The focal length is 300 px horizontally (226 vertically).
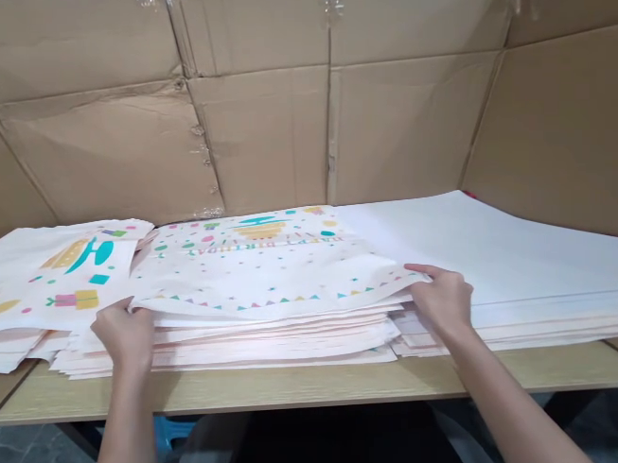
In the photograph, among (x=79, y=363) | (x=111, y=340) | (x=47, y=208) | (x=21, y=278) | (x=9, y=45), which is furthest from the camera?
(x=47, y=208)

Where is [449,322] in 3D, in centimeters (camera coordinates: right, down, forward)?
(13.5, 12.1, 33.9)

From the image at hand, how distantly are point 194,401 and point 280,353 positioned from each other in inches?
4.40

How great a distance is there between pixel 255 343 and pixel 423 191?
67.9 centimetres

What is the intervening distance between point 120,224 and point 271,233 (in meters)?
0.371

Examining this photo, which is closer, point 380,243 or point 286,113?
point 380,243

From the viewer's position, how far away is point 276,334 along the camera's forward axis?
1.182ft

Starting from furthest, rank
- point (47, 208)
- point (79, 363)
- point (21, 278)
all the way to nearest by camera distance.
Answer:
1. point (47, 208)
2. point (21, 278)
3. point (79, 363)

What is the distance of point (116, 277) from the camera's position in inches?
17.66

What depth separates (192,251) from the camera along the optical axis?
579 mm

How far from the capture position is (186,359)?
0.337 m

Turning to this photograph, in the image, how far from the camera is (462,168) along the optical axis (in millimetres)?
828

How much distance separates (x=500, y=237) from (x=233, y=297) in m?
0.492

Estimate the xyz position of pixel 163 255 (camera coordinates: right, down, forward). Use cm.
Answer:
(-30.3, 6.7, 56.8)

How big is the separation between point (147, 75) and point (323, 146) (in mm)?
431

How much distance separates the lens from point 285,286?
436 millimetres

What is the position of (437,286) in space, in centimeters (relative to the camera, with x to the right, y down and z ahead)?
(13.8, 8.1, 37.4)

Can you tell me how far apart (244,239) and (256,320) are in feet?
1.051

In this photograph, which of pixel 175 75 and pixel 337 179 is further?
pixel 337 179

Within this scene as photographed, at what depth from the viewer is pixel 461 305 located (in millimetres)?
360

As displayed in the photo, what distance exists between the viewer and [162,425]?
30.54 inches

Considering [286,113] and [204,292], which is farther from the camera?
[286,113]

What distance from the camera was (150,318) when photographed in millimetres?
321
